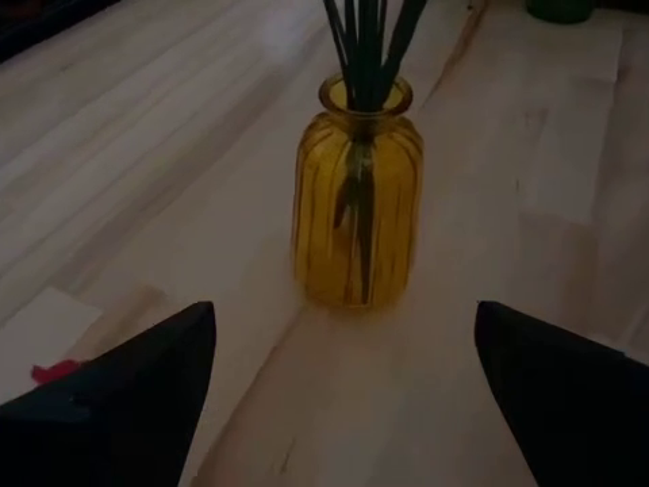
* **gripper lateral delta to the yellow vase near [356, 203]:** Right: 1.1 centimeters.
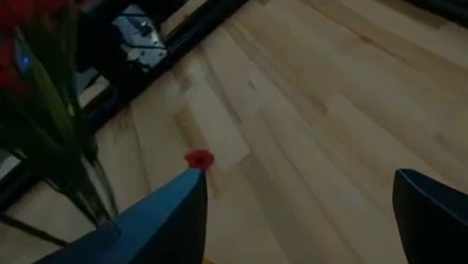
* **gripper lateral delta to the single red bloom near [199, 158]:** Left: 9.1 centimeters.
